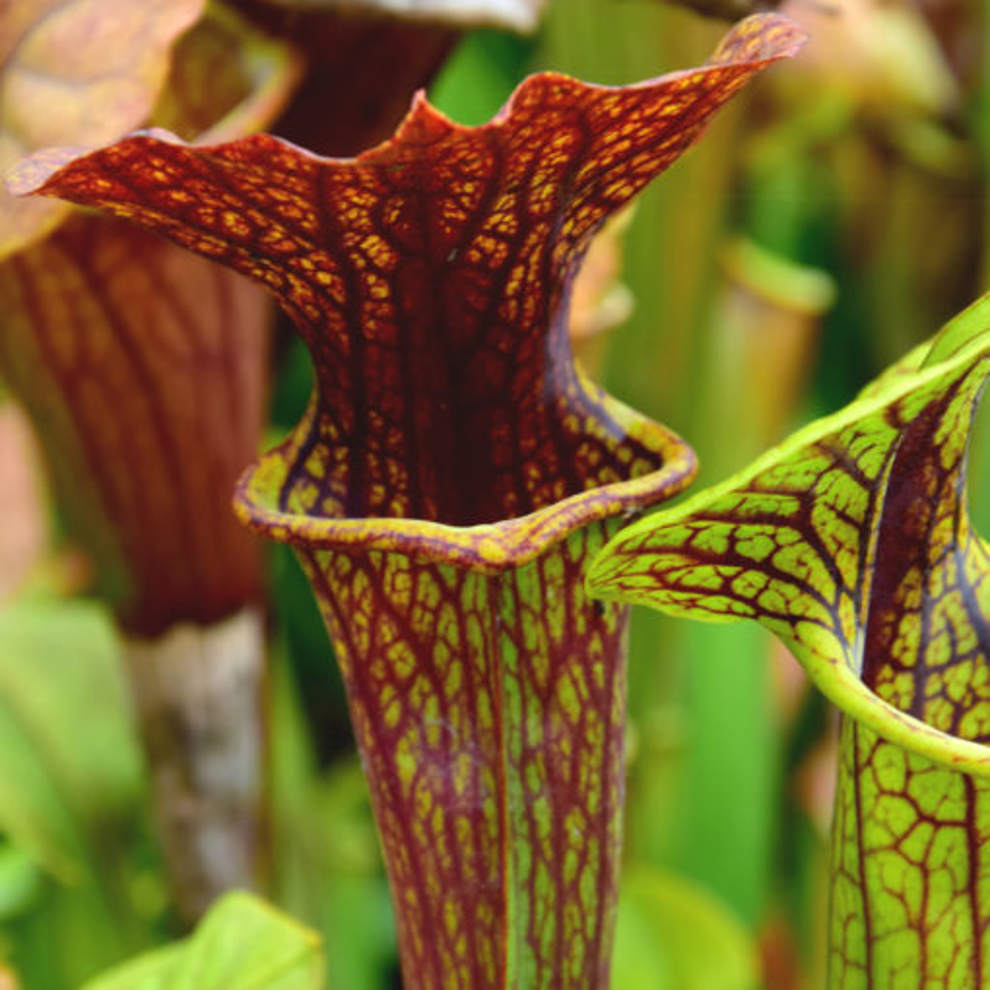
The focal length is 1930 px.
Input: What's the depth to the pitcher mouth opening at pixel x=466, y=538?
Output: around 10.3 in
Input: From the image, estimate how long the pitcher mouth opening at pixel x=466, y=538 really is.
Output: around 2.4 in
